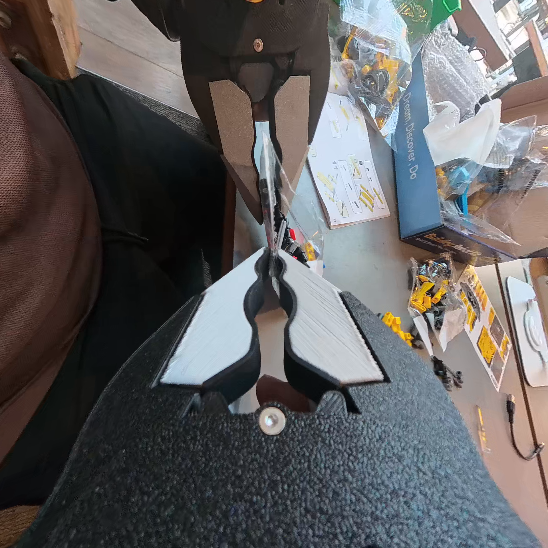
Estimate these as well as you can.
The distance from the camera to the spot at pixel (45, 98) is 20.3 cm.
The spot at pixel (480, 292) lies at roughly 42.9 cm from the camera.
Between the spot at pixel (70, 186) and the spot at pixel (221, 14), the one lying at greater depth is the spot at pixel (70, 186).
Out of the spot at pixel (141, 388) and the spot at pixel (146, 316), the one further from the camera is the spot at pixel (146, 316).
